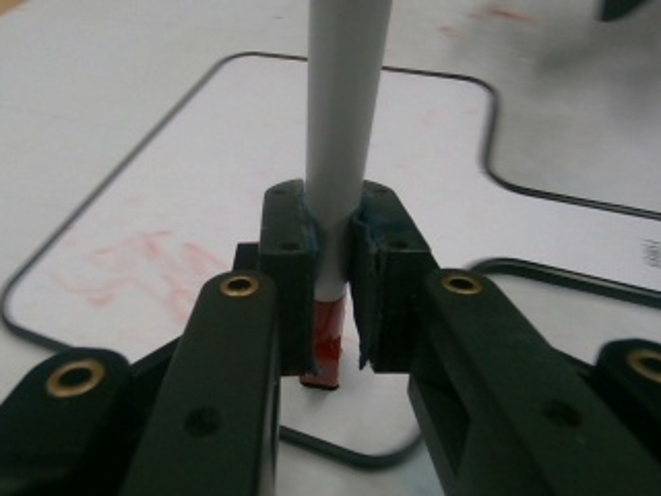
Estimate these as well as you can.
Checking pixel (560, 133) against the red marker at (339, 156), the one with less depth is the red marker at (339, 156).
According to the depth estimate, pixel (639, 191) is 191 mm from the camera.
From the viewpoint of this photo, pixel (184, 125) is 228 mm away.
